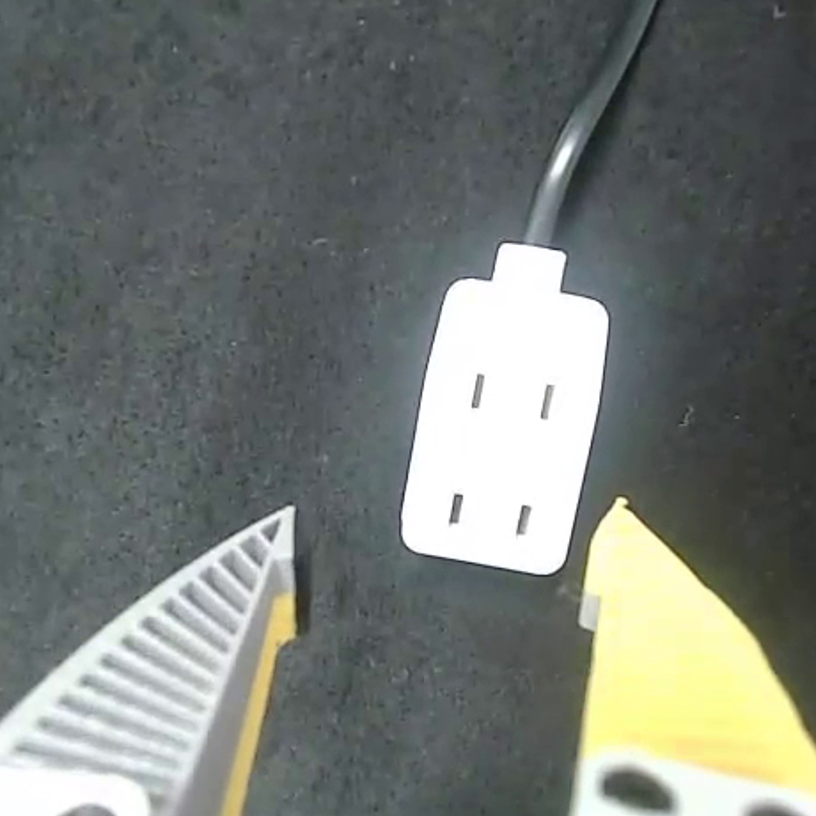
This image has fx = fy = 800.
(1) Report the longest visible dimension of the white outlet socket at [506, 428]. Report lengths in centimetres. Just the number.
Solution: 5.6
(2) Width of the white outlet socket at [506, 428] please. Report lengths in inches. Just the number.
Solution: 1.1
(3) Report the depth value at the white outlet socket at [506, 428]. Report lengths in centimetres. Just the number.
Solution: 13.6
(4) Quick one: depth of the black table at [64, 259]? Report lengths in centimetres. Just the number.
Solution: 15.4
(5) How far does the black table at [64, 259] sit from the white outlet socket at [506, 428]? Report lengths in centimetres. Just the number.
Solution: 8.8
